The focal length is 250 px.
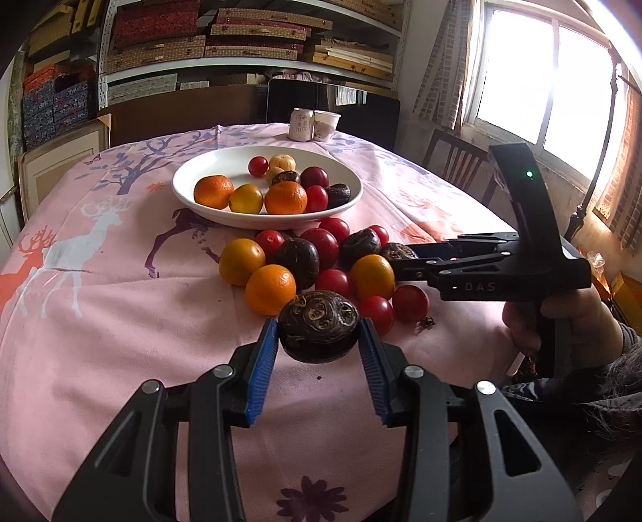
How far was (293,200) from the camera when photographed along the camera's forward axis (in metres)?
0.248

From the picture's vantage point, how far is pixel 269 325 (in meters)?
0.109

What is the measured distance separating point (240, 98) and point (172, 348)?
53.11 inches

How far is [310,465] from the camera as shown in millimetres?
89

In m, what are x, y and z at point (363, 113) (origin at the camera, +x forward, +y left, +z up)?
(1.382, -0.302, 0.987)

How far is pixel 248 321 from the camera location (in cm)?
17.0

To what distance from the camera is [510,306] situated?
6.18 inches

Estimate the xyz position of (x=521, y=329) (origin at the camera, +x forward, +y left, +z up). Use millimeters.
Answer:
(150, -173, -55)

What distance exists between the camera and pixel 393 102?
1399 millimetres

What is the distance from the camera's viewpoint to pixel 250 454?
9.1cm

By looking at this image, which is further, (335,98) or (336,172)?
(335,98)

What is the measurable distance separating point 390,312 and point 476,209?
386mm

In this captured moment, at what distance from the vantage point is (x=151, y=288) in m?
0.175

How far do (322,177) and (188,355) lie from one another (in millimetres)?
262

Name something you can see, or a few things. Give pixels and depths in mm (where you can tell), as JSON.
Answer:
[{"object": "chair", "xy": [458, 165], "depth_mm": 877}, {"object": "dark brown water chestnut", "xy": [318, 327]}]

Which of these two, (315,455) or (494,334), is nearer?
(315,455)

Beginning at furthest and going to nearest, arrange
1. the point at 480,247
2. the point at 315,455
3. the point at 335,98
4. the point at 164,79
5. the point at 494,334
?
the point at 335,98
the point at 164,79
the point at 480,247
the point at 494,334
the point at 315,455

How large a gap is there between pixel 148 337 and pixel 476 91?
192.8cm
